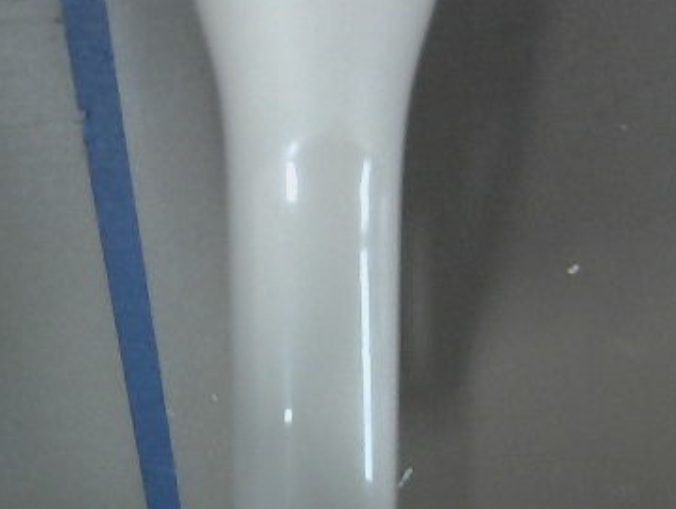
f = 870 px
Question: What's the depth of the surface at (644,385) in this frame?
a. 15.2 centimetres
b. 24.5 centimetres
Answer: b. 24.5 centimetres

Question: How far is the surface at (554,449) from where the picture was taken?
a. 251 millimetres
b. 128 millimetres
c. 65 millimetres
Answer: a. 251 millimetres

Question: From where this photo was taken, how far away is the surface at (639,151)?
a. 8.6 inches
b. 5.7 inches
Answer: a. 8.6 inches

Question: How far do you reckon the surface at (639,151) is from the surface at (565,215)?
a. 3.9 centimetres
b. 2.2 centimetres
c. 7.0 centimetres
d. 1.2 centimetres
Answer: b. 2.2 centimetres

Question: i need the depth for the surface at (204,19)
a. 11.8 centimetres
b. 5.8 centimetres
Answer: a. 11.8 centimetres

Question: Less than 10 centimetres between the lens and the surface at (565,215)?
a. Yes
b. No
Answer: b. No

